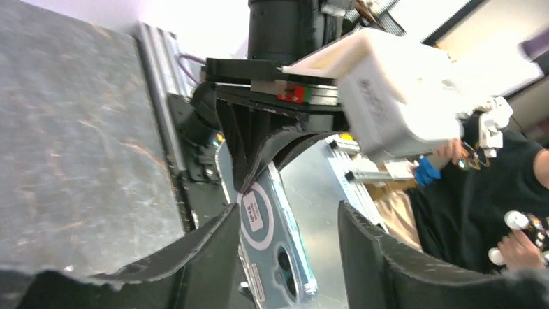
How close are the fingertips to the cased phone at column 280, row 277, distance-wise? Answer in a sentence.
From the fingertips, the distance to the cased phone at column 280, row 277 comes to 9.4 cm.

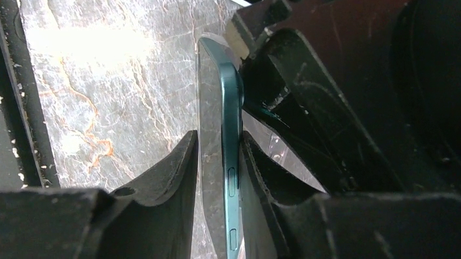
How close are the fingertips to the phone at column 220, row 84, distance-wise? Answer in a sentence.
From the fingertips, the distance to the phone at column 220, row 84 comes to 4.1 cm.

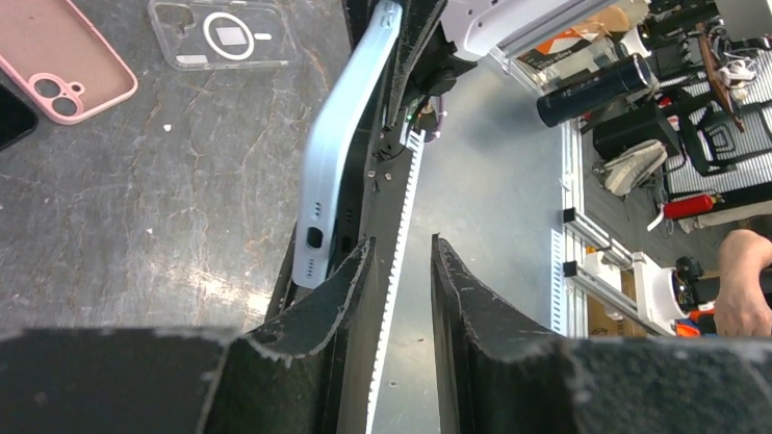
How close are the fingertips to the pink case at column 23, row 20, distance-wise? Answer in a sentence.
From the fingertips, the distance to the pink case at column 23, row 20 comes to 39.9 cm.

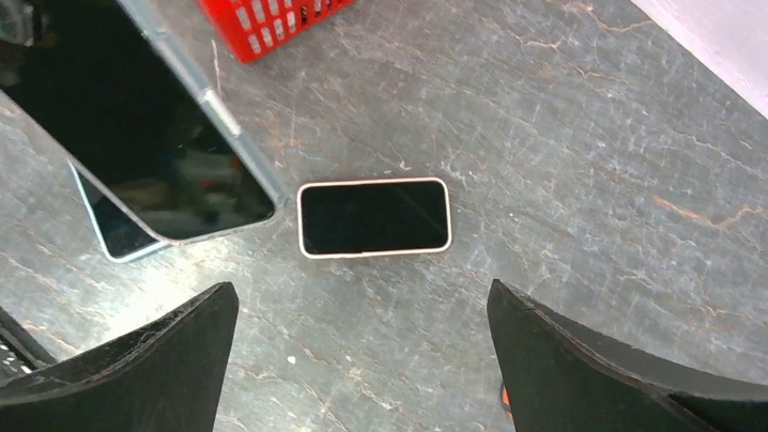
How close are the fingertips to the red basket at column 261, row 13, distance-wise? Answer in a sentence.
From the fingertips, the distance to the red basket at column 261, row 13 comes to 36.3 cm.

